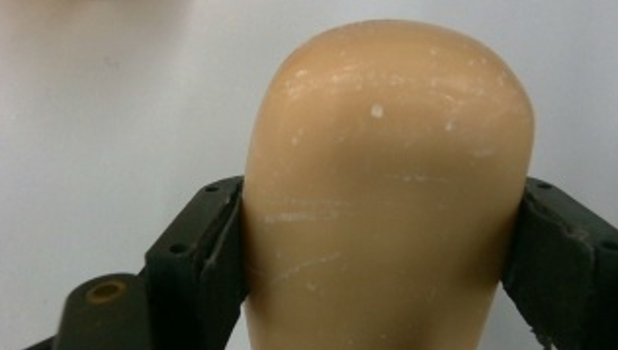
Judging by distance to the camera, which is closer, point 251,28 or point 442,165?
point 442,165

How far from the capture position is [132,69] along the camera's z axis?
0.166 meters

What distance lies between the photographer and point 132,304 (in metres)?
0.065

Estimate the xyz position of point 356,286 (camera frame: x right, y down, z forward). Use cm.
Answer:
(0.9, 2.1, 8.1)

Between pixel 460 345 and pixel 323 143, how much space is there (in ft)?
0.179

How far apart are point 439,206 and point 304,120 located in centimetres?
2.9

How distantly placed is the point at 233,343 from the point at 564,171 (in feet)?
0.468

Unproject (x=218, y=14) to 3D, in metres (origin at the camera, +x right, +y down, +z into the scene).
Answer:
(-0.034, -0.061, 0.164)

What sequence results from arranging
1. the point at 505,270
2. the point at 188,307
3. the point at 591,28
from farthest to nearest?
the point at 591,28
the point at 505,270
the point at 188,307

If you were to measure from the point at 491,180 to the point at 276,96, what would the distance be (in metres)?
0.042

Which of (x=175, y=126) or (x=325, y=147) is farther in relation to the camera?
(x=175, y=126)

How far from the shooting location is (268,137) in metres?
0.079

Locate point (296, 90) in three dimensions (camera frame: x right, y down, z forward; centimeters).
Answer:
(-0.2, -1.5, 7.5)

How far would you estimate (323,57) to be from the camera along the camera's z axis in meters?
0.074

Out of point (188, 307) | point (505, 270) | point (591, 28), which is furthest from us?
point (591, 28)

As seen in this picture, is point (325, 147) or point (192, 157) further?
point (192, 157)

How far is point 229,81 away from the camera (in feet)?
0.538

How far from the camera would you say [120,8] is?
167 millimetres

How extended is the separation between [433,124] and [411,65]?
1.1 cm

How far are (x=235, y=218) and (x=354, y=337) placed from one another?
1.33 inches

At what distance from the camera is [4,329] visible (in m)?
0.169

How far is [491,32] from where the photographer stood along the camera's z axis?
0.518 ft

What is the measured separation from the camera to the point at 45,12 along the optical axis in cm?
16.8
